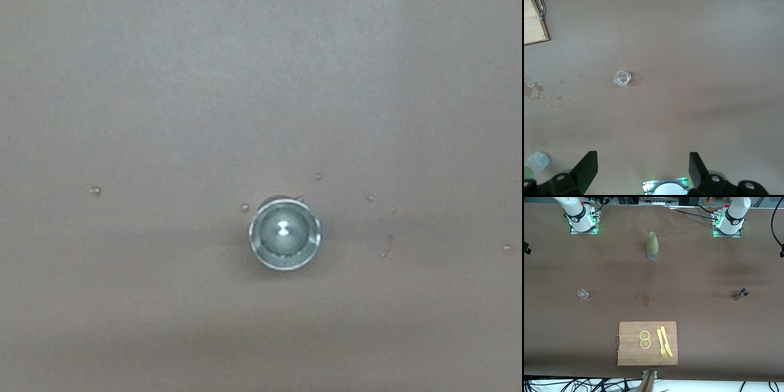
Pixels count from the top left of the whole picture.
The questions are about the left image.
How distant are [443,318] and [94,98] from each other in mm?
349

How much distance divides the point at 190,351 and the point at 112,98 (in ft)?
0.732

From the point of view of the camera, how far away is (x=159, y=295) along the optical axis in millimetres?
583

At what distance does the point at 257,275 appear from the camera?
58.4 cm

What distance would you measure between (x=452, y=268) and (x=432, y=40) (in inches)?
7.45

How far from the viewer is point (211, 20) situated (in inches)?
22.31

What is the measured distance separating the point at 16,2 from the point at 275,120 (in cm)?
22.6

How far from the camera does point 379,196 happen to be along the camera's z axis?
58.2 cm

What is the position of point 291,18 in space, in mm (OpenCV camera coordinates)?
(24, -140, 568)

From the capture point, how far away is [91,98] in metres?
0.569

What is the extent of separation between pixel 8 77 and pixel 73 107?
2.27 inches

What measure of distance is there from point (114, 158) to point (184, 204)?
0.069 m

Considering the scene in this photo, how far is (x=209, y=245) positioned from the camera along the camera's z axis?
22.87 inches

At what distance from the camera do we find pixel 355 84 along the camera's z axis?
574 mm

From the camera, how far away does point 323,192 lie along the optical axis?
0.580m

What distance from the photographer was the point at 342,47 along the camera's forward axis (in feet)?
1.875

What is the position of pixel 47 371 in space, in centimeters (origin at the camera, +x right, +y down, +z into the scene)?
(-18.9, 15.4, 58.5)

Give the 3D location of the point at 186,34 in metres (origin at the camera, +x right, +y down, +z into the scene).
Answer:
(-0.060, -0.128, 0.567)
